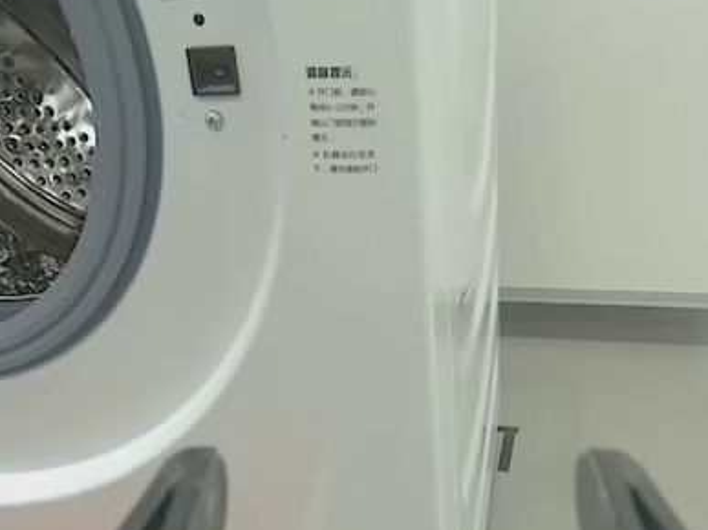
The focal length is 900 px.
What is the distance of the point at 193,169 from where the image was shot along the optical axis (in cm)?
41.2

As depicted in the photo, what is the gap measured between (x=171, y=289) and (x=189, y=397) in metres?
0.060

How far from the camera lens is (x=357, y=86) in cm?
36.5

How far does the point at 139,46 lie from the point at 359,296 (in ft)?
0.461

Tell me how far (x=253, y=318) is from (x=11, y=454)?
188 millimetres

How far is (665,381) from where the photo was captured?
3.174 feet

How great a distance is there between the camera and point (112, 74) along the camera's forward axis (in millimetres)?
395

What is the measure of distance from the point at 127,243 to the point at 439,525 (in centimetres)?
20.9

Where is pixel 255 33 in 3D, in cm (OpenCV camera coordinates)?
(-4.0, -9.2, 37.9)

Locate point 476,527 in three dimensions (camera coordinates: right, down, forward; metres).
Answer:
(0.089, 0.193, 0.640)

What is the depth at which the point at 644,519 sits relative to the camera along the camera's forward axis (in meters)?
0.087

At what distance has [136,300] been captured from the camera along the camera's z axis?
1.467ft

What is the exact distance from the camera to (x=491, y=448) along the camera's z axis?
2.617ft

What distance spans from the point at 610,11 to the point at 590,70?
0.187 ft

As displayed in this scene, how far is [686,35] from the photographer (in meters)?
0.892

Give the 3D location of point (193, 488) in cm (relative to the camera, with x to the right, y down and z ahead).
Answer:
(-1.7, 2.3, 9.1)

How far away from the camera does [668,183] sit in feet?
3.130
